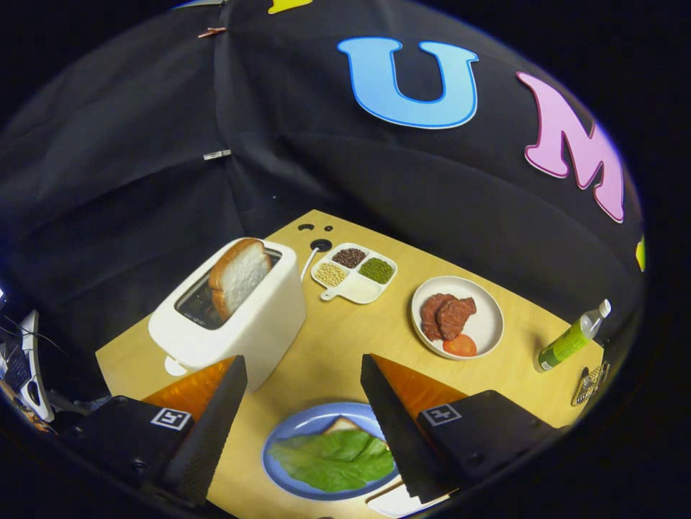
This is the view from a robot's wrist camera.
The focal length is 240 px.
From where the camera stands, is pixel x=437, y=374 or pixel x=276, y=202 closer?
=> Pixel x=437, y=374
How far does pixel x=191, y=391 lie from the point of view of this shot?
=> 78 millimetres
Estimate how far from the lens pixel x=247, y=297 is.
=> 246 millimetres
